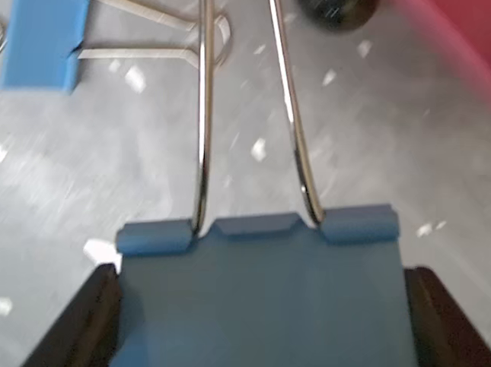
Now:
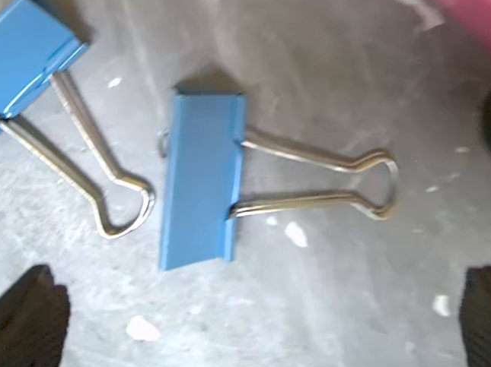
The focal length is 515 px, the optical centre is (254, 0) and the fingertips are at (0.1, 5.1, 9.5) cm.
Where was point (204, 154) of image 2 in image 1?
out of view
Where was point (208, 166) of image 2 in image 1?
[52, 6]
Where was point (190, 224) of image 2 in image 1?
[31, 54]
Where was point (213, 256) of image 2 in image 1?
[53, 86]
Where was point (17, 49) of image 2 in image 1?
out of view
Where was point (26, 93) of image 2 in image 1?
out of view
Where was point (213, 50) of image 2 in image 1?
out of view
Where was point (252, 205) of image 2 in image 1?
[96, 49]
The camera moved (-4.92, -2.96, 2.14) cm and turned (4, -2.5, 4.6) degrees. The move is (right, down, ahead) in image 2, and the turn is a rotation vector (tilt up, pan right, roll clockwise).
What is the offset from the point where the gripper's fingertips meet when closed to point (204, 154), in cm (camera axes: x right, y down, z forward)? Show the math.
In image 1: out of view, so can't triangulate
Depth ≈ 16.6 cm
Right of the camera ≈ -1.6 cm
Down from the camera ≈ 4.7 cm
Offset = (right, down, depth) − fingertips = (-1.6, 4.7, 16.6) − (0.1, 5.1, 9.5) = (-1.7, -0.4, 7.1) cm
Is that point where the fingertips would close? no
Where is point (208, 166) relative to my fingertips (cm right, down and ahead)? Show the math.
In image 1: (52, 6)
Lens distortion: small
Without the rotation = (52, 6) rotated by (-4, 2.5, -4.6) degrees = (79, 57)
Parallax in x = 79 − 208 = -129 px
Pixels from centre = 79 − 254 = -175 px
Depth = (focal length × move right − pixels from centre × move ahead) ÷ parallax = (515 × (-4.92) − (-175) × 2.14) ÷ (-129) = (-2533.8 − (-374.5)) ÷ (-129) = -2159.3 ÷ (-129) = 16.7 cm
Right of the camera ≈ -1.5 cm
Down from the camera ≈ 5.0 cm
Offset = (right, down, depth) − fingertips = (-1.5, 5.0, 16.7) − (0.1, 5.1, 9.5) = (-1.6, -0.1, 7.2) cm
Is that point where the fingertips would close? no
